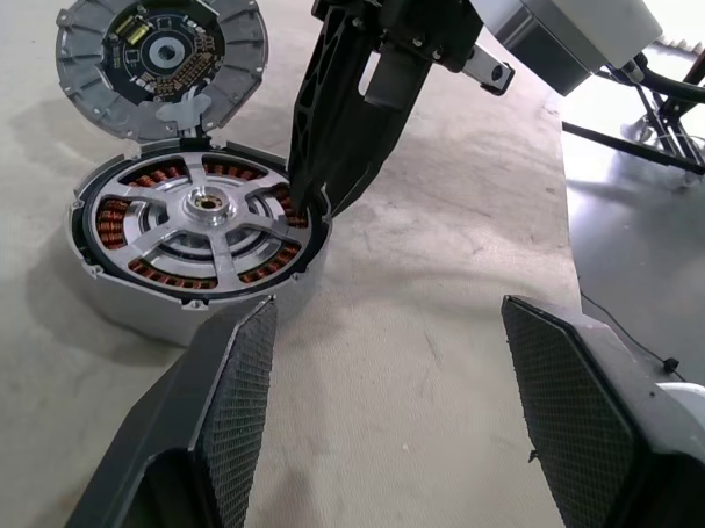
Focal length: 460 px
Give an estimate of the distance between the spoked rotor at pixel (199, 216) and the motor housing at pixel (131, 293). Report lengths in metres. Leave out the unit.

0.038

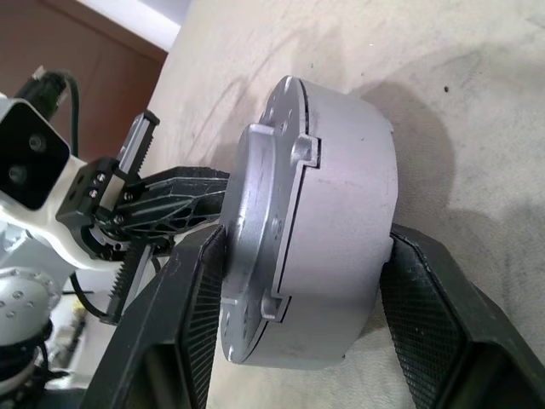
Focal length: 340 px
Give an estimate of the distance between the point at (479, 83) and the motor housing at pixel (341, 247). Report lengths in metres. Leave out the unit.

0.067

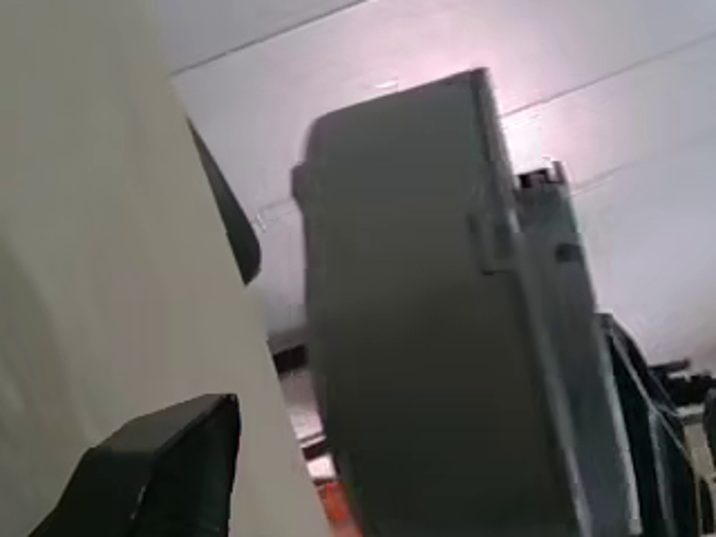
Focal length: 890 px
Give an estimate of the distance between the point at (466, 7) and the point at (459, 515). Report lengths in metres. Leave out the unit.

0.938

